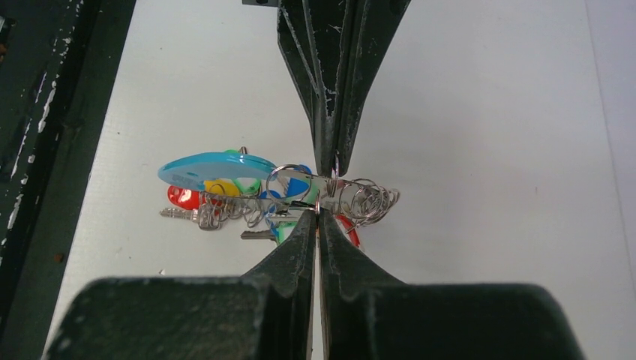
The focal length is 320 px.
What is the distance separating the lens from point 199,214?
0.292 meters

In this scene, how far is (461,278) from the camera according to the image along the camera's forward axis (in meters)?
0.375

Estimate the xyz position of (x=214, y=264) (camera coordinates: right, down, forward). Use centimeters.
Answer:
(-9.6, 7.5, 28.9)

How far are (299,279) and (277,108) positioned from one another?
0.291 metres

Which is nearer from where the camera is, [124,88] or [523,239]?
[124,88]

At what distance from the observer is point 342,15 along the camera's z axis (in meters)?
0.120

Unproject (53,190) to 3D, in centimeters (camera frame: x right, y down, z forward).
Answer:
(-22.9, 0.9, 27.3)

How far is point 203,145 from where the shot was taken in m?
0.309

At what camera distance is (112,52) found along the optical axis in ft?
1.019

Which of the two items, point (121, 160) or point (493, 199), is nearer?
point (121, 160)

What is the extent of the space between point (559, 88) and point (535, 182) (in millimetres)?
186

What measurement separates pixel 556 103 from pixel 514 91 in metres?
0.087

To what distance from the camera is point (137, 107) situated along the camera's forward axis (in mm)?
297

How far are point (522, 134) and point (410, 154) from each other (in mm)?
202

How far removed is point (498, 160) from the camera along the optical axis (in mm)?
438

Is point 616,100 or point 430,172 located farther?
point 616,100

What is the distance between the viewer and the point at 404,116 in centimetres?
40.1
